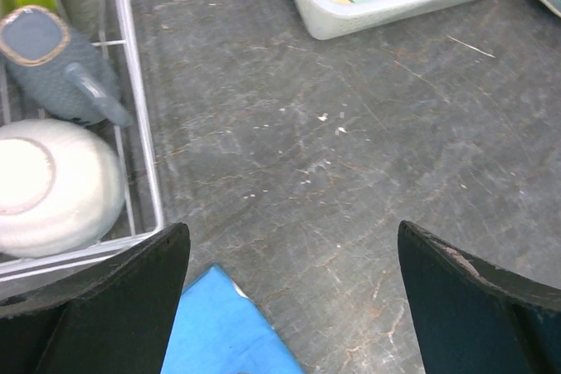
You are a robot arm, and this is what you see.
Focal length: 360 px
**In a left-to-right scan of the image, is the grey cup met before or after the midpoint?
Options: after | before**
before

**Suppose someone nudged the grey cup farther from the gripper. In the camera's view, would it shift right or left?
Options: right | left**
left

